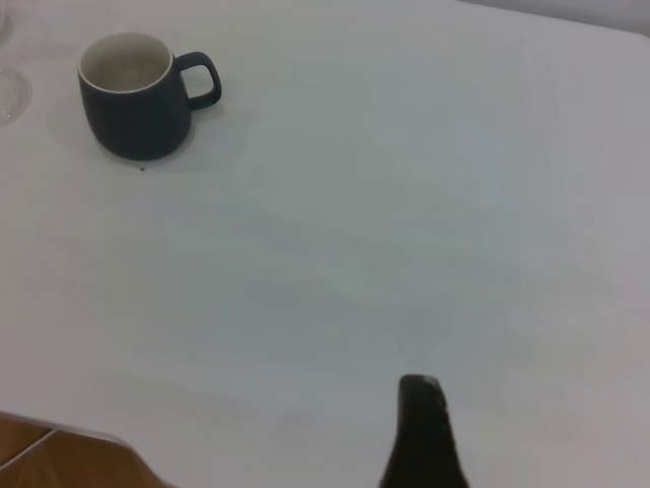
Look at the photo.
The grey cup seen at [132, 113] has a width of 10.7 centimeters.
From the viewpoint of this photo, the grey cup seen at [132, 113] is 53.6 centimeters away.
